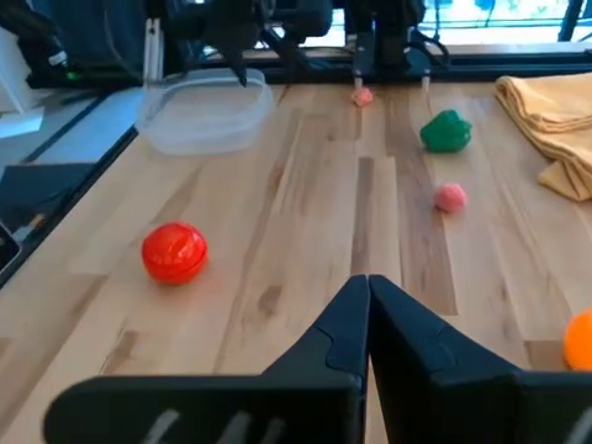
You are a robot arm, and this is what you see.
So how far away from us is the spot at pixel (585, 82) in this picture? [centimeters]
I'd say 54.4 centimeters.

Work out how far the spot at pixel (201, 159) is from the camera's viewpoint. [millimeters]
It's roughly 517 millimeters from the lens.

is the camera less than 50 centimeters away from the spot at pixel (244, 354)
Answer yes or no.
Yes.

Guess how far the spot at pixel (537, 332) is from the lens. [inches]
That's 11.2 inches.

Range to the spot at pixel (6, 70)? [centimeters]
264.0 centimeters.

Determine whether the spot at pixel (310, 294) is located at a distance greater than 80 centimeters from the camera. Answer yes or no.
No.

